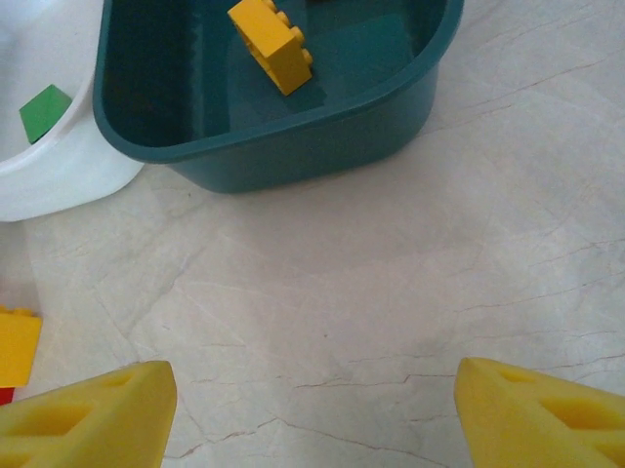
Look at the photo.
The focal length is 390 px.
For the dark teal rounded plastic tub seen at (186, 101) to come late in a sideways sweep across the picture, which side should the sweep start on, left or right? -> right
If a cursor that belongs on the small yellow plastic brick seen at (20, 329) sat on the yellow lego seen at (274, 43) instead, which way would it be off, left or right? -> right
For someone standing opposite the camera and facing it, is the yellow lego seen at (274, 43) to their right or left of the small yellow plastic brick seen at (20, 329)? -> left
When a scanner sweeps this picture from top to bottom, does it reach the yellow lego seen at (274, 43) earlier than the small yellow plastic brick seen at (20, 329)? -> yes
